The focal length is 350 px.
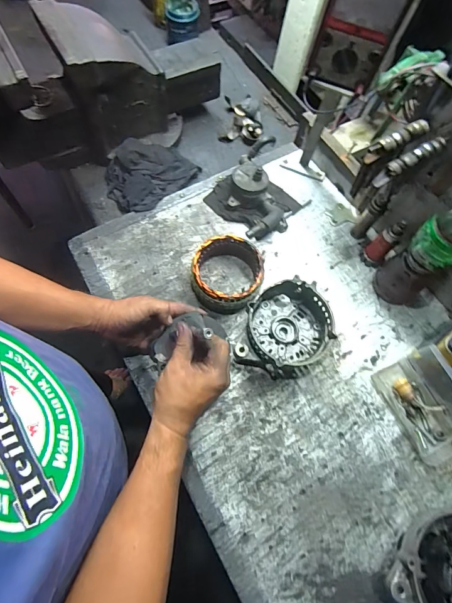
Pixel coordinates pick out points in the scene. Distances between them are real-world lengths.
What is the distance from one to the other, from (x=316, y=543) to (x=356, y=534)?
6.1 cm

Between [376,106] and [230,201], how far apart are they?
64.2 cm

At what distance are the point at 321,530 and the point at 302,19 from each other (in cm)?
114.6

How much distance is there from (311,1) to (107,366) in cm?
145.7

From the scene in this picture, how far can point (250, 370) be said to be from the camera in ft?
2.115

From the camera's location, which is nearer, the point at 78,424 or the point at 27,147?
the point at 78,424

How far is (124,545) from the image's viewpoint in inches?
15.26

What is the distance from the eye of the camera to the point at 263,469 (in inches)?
23.35

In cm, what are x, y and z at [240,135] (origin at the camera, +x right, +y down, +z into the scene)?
(3.6, -42.9, 87.0)

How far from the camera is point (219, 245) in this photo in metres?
0.677

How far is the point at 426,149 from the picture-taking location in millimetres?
513

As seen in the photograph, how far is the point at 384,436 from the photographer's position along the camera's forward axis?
0.621 metres

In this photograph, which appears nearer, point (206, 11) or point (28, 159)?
point (28, 159)

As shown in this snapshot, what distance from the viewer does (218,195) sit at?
0.763 metres

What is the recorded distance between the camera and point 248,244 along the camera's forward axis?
66.7 centimetres

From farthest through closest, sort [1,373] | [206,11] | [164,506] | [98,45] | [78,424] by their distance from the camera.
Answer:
[206,11] → [98,45] → [164,506] → [78,424] → [1,373]

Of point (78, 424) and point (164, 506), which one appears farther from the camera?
point (164, 506)

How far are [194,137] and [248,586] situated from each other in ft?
2.861

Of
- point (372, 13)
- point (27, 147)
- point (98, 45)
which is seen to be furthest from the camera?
point (27, 147)

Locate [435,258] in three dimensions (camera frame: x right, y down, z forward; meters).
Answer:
(0.325, -0.070, 0.550)

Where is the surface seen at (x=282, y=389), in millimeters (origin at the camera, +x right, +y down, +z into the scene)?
(98, 150, 636)

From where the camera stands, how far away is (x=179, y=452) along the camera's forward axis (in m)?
0.447

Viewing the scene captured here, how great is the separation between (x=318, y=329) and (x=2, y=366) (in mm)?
497
